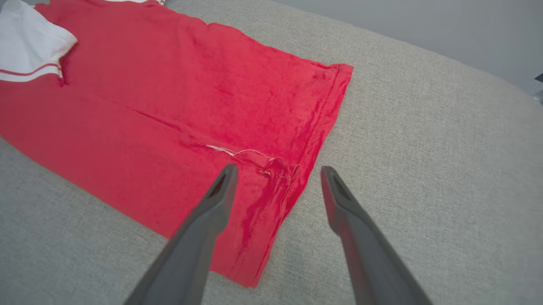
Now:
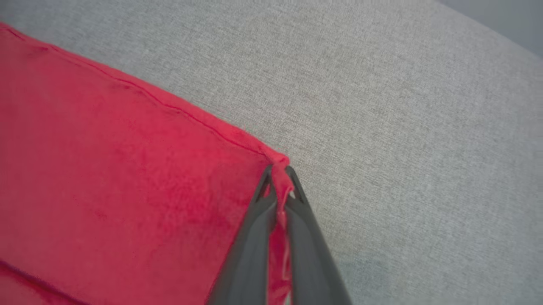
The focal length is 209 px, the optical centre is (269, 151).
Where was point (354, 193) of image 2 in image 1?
[350, 135]
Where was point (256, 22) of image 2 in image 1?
[281, 47]
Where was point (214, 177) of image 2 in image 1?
[261, 123]
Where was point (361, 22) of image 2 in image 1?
[343, 47]
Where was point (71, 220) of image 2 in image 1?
[170, 147]
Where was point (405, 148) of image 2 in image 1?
[380, 111]
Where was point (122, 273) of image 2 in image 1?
[202, 178]
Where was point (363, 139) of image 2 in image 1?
[352, 105]
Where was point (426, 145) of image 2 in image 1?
[394, 110]
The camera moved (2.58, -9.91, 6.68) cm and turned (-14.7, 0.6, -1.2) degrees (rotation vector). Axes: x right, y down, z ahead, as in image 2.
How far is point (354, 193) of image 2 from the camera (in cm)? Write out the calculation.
In image 1: (350, 135)
Lens distortion: small
Without the rotation = (350, 135) rotated by (14.7, -0.6, 1.2) degrees = (353, 81)
Disparity in y = 81 - 193 = -112 px
Pixels from centre = 81 - 151 = -70 px
Depth = (focal length * move down - pixels from centre * move ahead) / disparity = (209 * (-9.91) - (-70) * 6.68) / (-112) = (-2071.19 - (-467.6)) / (-112) = -1603.59 / (-112) = 14.3 cm
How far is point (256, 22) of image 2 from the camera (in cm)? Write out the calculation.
In image 1: (281, 47)
Lens distortion: small
Without the rotation = (281, 47) rotated by (14.7, -0.6, 1.2) degrees = (284, -31)
Disparity in y = -31 - 22 = -53 px
Pixels from centre = -31 - 151 = -182 px
Depth = (focal length * move down - pixels from centre * move ahead) / disparity = (209 * (-9.91) - (-182) * 6.68) / (-53) = (-2071.19 - (-1215.76)) / (-53) = -855.43 / (-53) = 16.1 cm
